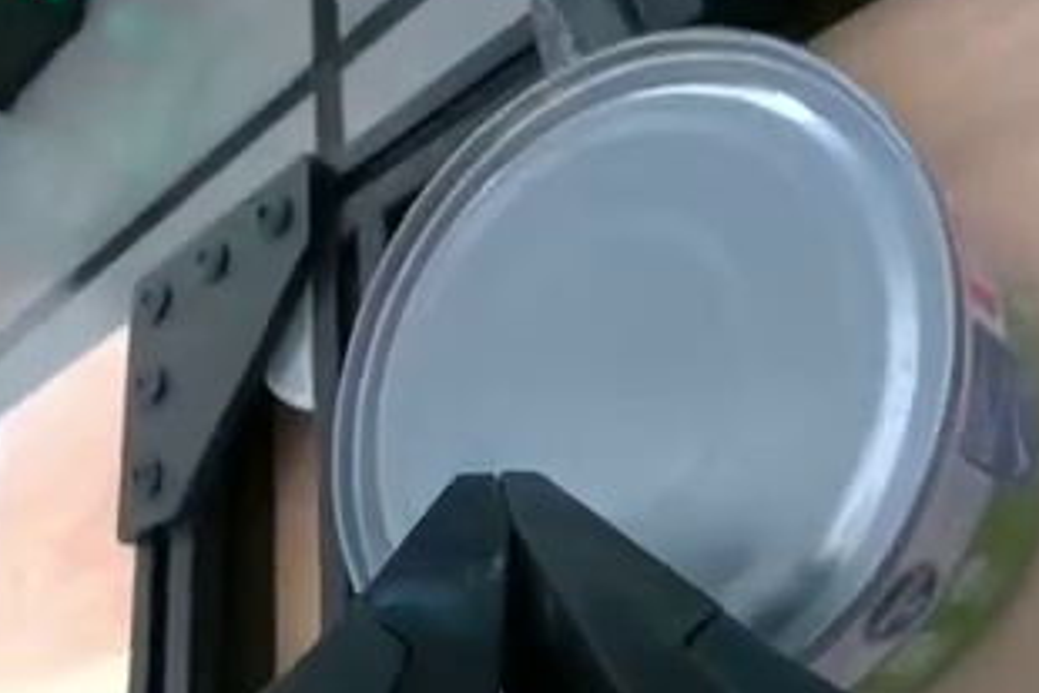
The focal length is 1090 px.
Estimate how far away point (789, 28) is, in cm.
14.9
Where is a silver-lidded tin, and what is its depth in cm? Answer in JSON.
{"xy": [712, 339], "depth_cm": 10.8}
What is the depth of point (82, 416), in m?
0.290
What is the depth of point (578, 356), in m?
0.120
